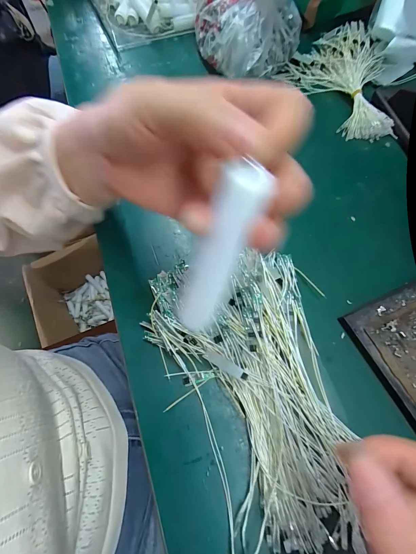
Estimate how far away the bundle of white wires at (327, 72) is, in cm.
37.0
